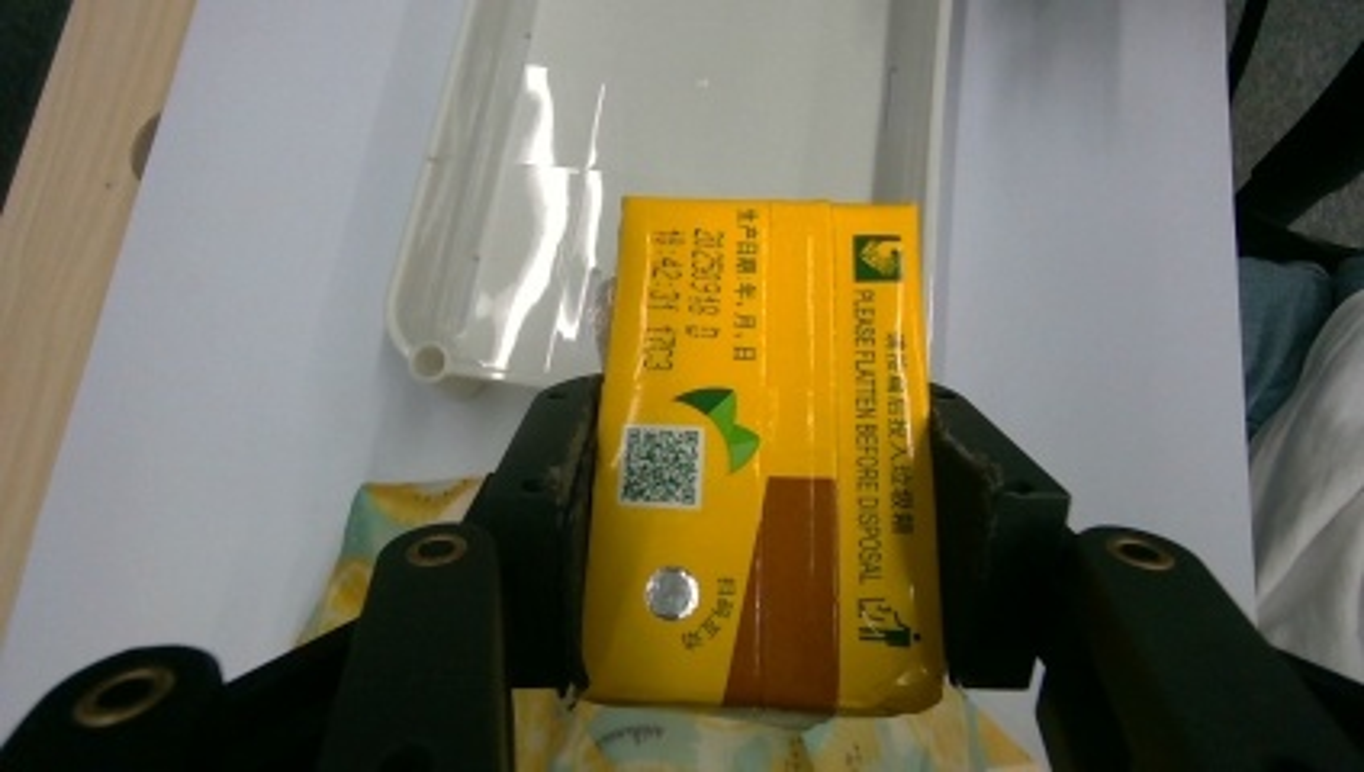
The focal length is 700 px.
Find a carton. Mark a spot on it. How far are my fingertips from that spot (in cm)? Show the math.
Where the fingertips would meet: pixel (741, 432), depth ≈ 11.4 cm
Carton: pixel (757, 468), depth ≈ 8.6 cm
Ahead = object depth − fingertip depth = 8.6 − 11.4 = -2.8 cm
Right of the fingertips ≈ 0.0 cm
Down from the fingertips ≈ 0.3 cm
Straight-line distance = √(ahead² + right² + down²) = √((-2.8)² + 0.0² + 0.3²) = 2.8 cm
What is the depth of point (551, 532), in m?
0.071
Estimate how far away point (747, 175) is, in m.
0.318
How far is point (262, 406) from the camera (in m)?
0.310
